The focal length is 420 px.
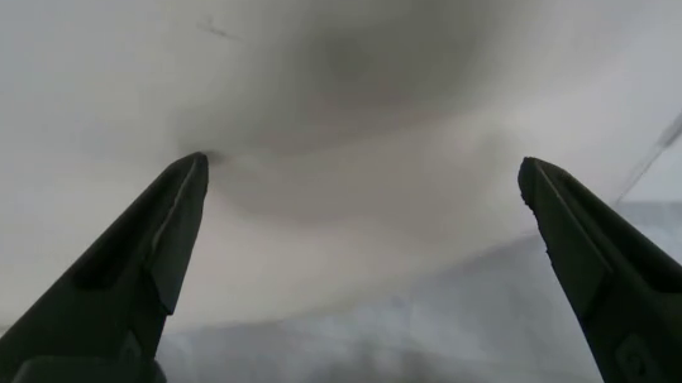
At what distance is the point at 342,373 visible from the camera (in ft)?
2.21

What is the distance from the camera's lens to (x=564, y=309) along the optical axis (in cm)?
54.9

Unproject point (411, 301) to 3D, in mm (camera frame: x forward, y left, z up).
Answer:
(643, -108, -169)

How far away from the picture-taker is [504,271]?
0.59 m

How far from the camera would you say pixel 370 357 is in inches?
25.86

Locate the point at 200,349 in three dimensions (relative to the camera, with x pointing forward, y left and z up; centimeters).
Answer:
(80.8, 27.3, -30.6)

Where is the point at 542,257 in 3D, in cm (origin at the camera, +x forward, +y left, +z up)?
(57.7, -27.7, -9.1)

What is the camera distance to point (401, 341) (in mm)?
639

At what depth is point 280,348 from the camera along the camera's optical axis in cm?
73.1

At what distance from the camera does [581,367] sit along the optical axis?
1.738 ft

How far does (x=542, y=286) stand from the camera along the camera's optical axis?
56.5 centimetres

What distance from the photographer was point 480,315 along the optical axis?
0.59m
